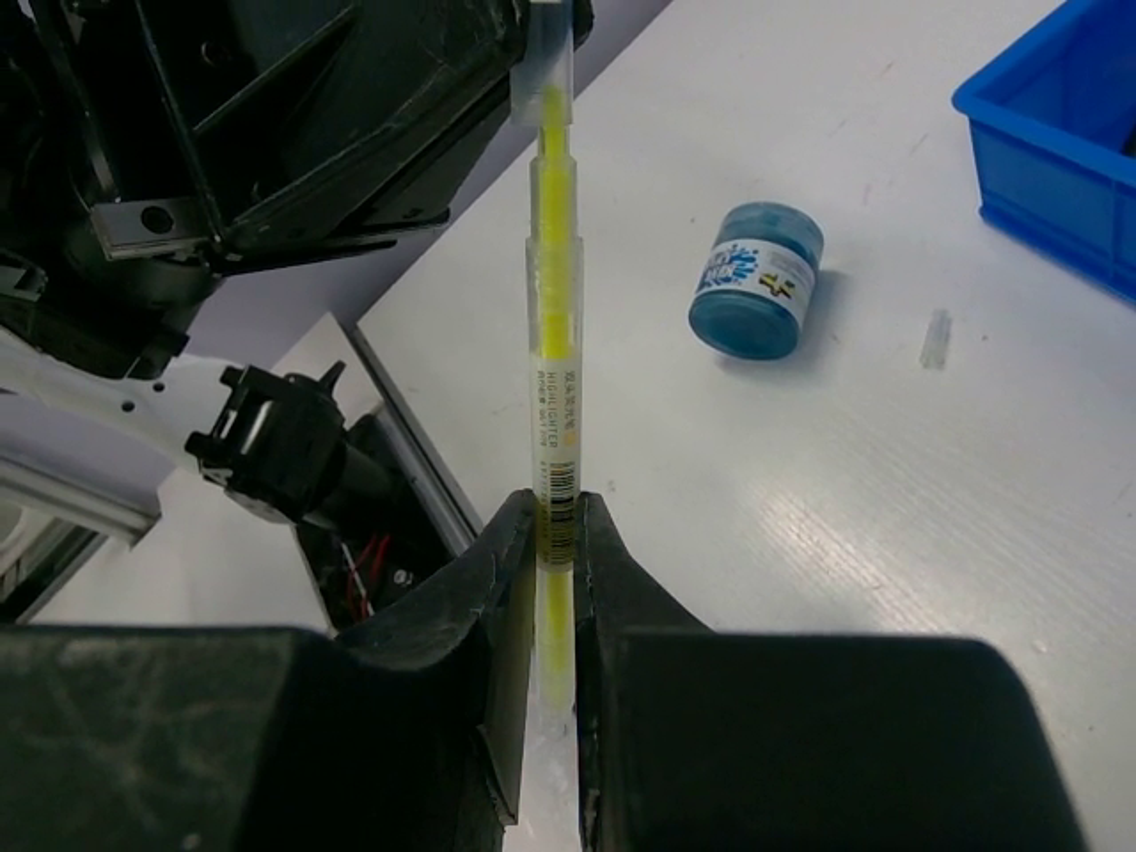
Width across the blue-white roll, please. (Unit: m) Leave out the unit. 0.062
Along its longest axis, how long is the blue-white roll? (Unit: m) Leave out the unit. 0.090
